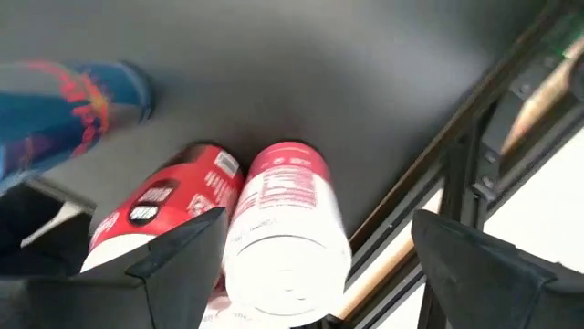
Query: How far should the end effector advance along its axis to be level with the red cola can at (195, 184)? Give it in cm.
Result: 6.1
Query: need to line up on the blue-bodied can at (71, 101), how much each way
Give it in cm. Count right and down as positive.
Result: -11.8, -3.5
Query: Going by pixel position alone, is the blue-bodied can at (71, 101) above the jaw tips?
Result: yes
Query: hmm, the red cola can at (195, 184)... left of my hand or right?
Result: left
